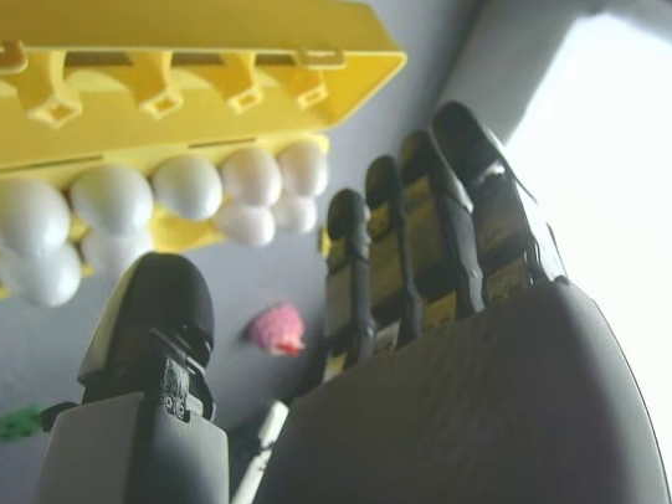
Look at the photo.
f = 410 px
- the spot at 287,30 depth estimate: 20.0 centimetres
- depth of the spot at 619,72: 29.7 centimetres
- the spot at 240,66 depth estimate: 22.3 centimetres
- measured depth of the spot at 362,77: 27.7 centimetres
- the spot at 237,296 range from camera: 46.2 centimetres
- the spot at 31,96 camera range: 17.2 centimetres
